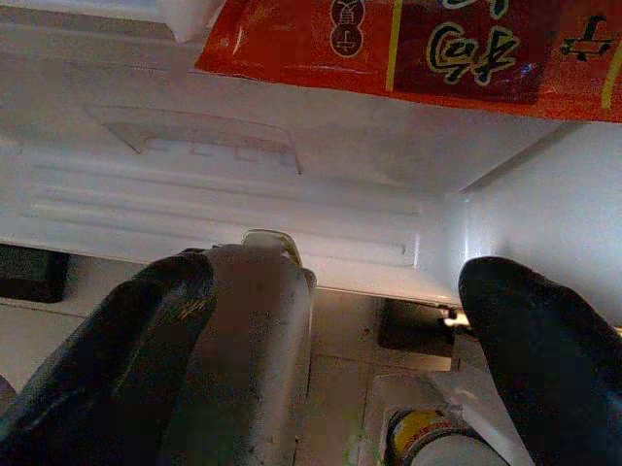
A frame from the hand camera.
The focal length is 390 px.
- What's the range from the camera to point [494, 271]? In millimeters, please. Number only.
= 88
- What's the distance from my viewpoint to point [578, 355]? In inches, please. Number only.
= 2.5
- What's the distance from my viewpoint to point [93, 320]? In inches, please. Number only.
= 2.6
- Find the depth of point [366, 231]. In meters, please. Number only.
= 0.410
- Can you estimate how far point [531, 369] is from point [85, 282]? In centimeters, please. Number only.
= 57.0
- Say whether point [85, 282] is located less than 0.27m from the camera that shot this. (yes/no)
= no
